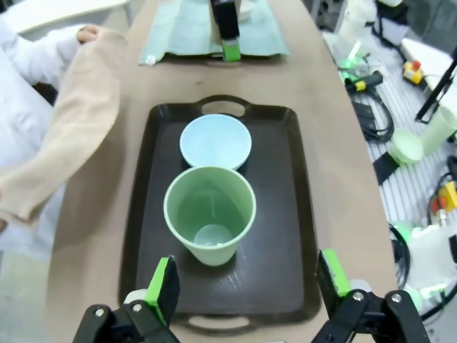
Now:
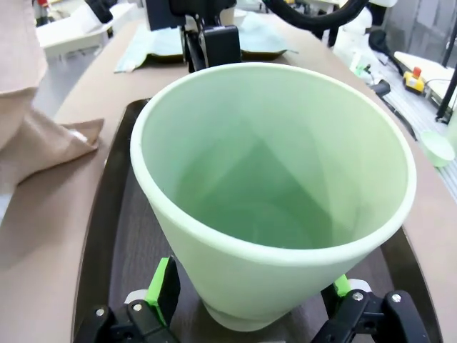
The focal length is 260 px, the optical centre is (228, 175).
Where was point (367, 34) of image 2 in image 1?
[368, 26]
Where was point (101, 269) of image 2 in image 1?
[138, 222]
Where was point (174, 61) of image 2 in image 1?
[190, 58]
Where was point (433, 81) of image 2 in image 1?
[431, 76]
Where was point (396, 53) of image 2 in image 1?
[404, 40]
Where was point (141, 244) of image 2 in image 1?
[160, 208]
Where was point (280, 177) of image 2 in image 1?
[223, 195]
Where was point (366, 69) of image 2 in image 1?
[365, 57]
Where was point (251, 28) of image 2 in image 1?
[258, 18]
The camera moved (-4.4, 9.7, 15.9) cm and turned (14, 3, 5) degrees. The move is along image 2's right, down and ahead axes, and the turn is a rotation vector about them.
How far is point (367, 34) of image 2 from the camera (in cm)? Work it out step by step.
In image 1: (368, 26)
Lens distortion: too large to triangulate
Depth: about 70.3 cm
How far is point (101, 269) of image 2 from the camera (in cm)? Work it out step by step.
In image 1: (138, 222)
Lens distortion: too large to triangulate
Depth: about 18.7 cm
